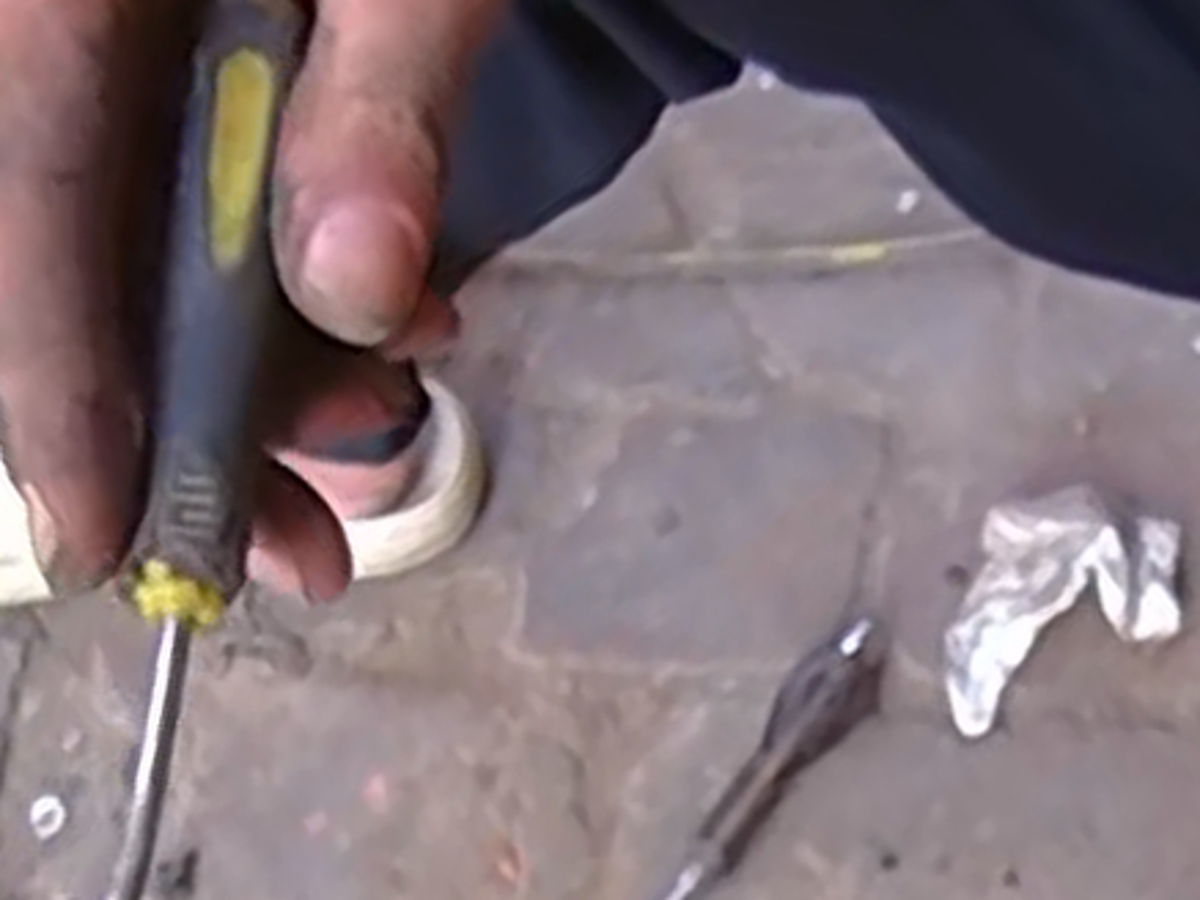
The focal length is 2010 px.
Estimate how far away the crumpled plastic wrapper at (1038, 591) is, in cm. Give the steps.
Endpoints: (989, 508), (988, 732)
Actual span ≈ 9.0 cm
Span in pixels = sqrt((989 - 988)^2 + (732 - 508)^2) = 224 px
Depth = focal length * actual span / span in pixels = 2010 * 9.0 / 224 = 80.8 cm
